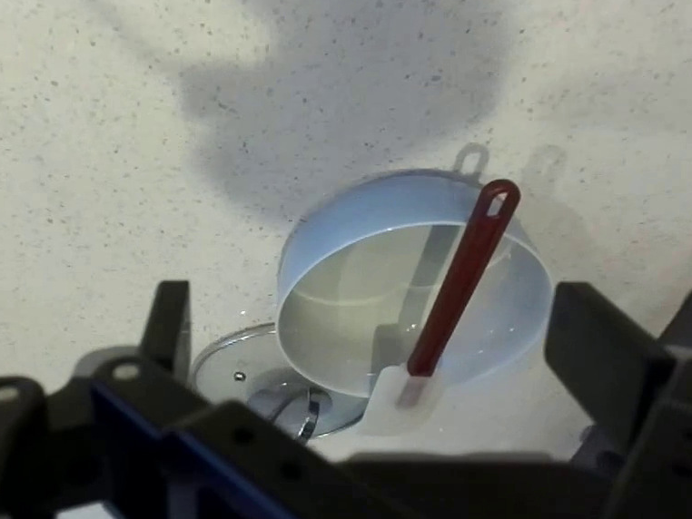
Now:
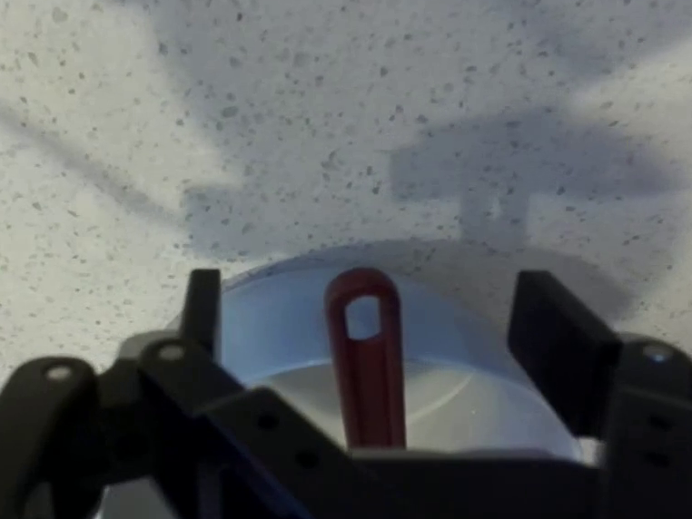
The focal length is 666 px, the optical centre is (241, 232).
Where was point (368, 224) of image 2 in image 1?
[473, 161]
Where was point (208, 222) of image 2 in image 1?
[390, 136]
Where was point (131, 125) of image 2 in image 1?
[381, 70]
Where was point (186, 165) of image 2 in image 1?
[397, 100]
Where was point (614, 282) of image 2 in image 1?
[585, 231]
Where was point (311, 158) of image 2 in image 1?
[463, 115]
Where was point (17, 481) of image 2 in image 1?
on the gripper
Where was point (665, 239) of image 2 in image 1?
[622, 212]
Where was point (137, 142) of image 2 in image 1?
[379, 80]
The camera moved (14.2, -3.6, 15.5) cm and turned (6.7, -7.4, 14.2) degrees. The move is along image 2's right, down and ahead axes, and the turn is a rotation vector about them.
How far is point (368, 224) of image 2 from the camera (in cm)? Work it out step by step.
Same point in image 1: (473, 161)
Lens distortion: small
Without the rotation = (473, 161) rotated by (-6.7, 7.4, -14.2) degrees = (554, 169)
Disparity in x = 554 - 368 = 186 px
Pixels from centre = 554 - 241 = 313 px
Depth = (focal length * move right - pixels from centre * move ahead) / disparity = (666 * 14.2 - 313 * 15.5) / 186 = (9457.2 - 4851.5) / 186 = 4605.7 / 186 = 24.8 cm
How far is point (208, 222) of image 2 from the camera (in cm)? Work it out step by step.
Same point in image 1: (390, 136)
Lens distortion: small
Without the rotation = (390, 136) rotated by (-6.7, 7.4, -14.2) degrees = (460, 167)
Disparity in x = 460 - 208 = 252 px
Pixels from centre = 460 - 241 = 219 px
Depth = (focal length * move right - pixels from centre * move ahead) / disparity = (666 * 14.2 - 219 * 15.5) / 252 = (9457.2 - 3394.5) / 252 = 6062.7 / 252 = 24.1 cm
